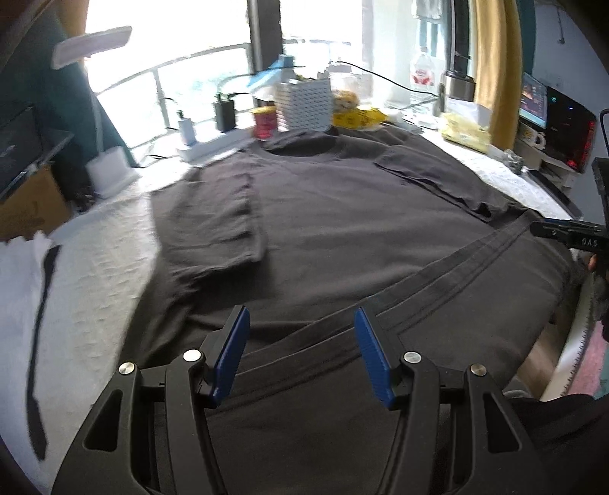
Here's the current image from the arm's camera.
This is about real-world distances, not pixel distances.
**Please give distance of point [331, 75] from point [451, 118].**
276 mm

**Work out whether point [331, 75] or point [494, 190] is the more distant one.**
point [331, 75]

**what is distance between point [494, 190] and point [118, 286]**
481 mm

**Depth of point [118, 286] from the viewer?**
182 mm

**What's the spatial distance between point [364, 65] and point [292, 235]?**
2285 mm

**If you measured from the camera, would point [292, 235] or point [451, 118] be closer?**
point [292, 235]

**Depth to point [467, 192], please.**
249 mm

**Say the depth of point [364, 65].**
1609 mm

